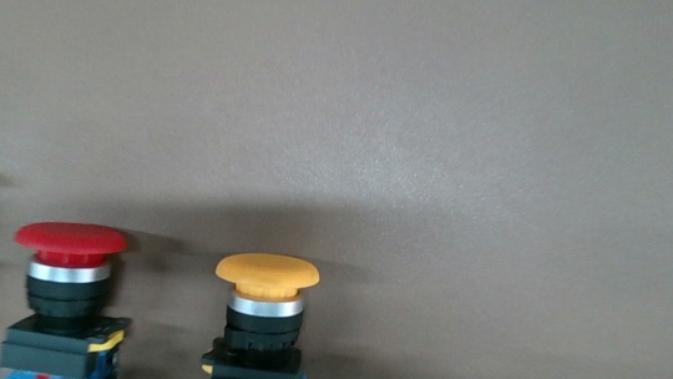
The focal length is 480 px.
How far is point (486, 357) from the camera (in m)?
0.21
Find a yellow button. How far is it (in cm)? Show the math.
Position in the image: (263, 277)
Opposite edges: (215, 272), (317, 282)
Apparent size = sqrt((317 - 215)^2 + (282 - 272)^2) = 102 px
Real size ≈ 3.9 cm
Distance = focal length * real size / apparent size = 480 * 3.9 / 102 = 18.4 cm
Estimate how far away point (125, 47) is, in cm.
20.2
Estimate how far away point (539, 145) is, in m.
0.20
